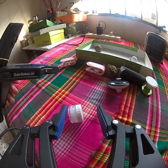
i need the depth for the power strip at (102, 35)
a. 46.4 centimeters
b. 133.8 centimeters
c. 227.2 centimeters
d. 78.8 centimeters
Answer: a
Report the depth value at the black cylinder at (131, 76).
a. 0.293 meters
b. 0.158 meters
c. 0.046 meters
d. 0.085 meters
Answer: b
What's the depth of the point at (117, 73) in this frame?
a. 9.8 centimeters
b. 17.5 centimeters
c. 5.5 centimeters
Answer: b
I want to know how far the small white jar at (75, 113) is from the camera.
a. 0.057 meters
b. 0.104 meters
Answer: b
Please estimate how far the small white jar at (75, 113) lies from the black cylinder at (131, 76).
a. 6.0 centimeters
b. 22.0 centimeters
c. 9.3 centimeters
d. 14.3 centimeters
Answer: d
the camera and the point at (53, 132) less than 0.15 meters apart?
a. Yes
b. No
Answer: a
